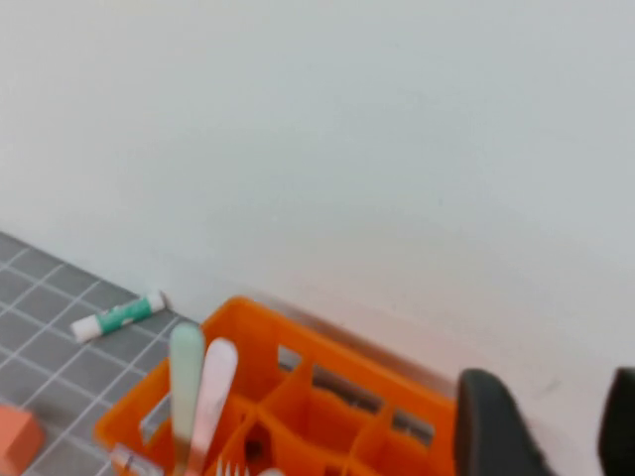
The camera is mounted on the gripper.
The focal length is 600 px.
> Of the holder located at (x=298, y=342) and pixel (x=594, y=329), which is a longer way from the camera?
My answer is the holder located at (x=298, y=342).
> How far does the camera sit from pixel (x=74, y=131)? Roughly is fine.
It's roughly 0.46 meters from the lens.
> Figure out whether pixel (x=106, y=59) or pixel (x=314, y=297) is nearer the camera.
Looks like pixel (x=106, y=59).
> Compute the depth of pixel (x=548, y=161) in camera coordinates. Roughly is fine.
Maybe 0.30 meters.
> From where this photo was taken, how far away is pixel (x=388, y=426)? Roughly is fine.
The camera is 0.41 meters from pixel (x=388, y=426).
